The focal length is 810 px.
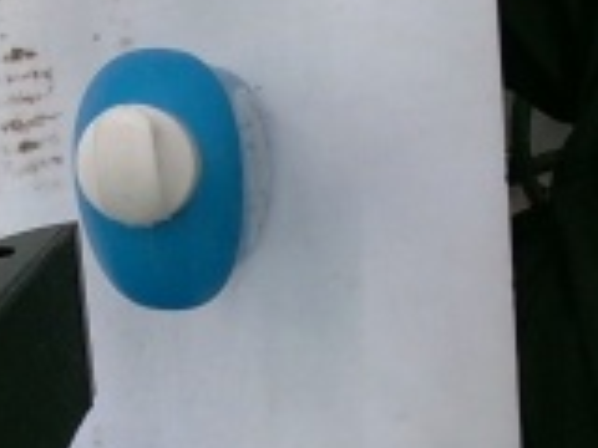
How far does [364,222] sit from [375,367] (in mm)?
76

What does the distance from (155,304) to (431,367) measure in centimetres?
20.0

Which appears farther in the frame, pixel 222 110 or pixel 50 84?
pixel 50 84

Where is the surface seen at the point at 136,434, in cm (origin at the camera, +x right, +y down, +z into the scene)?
(-8.6, 11.2, 42.6)

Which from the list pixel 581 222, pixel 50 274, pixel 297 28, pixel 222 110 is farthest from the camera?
pixel 581 222

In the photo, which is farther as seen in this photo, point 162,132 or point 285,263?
point 285,263

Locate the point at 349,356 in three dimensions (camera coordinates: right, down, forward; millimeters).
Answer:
(26, 69, 420)

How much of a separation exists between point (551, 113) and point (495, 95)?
124 mm

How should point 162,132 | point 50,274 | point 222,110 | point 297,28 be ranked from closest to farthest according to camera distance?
point 50,274 → point 162,132 → point 222,110 → point 297,28

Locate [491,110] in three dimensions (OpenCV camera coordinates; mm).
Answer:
(96, -57, 407)

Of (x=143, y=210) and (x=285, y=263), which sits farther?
(x=285, y=263)

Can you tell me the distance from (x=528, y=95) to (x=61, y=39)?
0.287 meters

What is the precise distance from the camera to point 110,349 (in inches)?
16.65

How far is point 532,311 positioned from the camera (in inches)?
18.55

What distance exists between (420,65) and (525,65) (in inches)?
4.95

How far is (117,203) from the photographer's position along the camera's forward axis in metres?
0.222

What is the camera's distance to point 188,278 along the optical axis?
0.255 meters

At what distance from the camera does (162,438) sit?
0.426 meters

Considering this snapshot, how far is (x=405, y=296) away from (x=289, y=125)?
10.6 cm

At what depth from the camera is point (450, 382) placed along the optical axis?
1.377 feet

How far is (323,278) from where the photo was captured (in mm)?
417

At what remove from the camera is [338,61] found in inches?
16.03

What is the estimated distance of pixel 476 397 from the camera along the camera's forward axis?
1.378 ft
